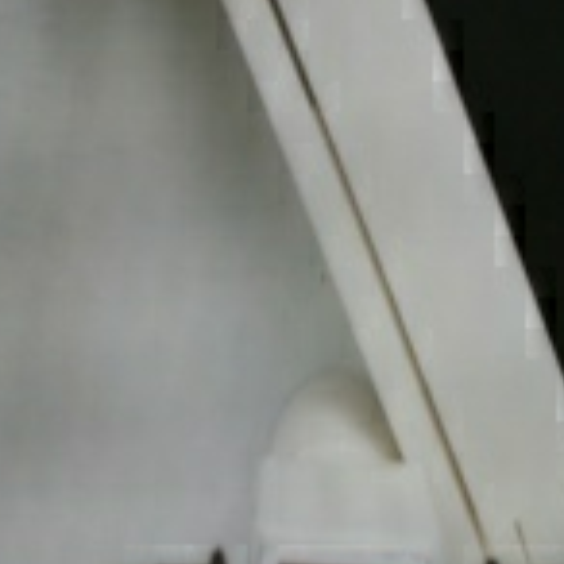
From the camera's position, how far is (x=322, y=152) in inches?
4.24

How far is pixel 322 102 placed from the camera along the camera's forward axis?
104mm

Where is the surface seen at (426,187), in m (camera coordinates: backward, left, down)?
(-0.103, -0.025, -0.009)

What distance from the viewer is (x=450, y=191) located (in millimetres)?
102

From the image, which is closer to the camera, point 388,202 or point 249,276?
point 388,202

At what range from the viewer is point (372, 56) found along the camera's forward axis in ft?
0.332

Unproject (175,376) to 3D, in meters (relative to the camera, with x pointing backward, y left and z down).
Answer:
(-0.142, 0.024, 0.012)

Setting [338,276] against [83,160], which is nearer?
[338,276]

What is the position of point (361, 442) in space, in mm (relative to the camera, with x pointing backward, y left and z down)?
(-122, -16, 18)

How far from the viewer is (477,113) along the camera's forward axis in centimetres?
12.9

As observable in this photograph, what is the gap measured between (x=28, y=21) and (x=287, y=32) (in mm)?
64

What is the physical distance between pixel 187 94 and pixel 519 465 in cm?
8.0

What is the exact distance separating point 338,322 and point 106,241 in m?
0.053

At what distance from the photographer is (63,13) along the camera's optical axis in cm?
13.5

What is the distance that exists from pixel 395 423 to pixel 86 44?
8.0 cm

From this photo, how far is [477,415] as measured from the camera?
4.23 inches

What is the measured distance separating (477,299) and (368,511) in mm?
30

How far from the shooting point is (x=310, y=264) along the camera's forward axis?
13.6cm

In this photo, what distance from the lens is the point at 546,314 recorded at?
132mm

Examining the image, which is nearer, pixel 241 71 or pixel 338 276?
pixel 338 276
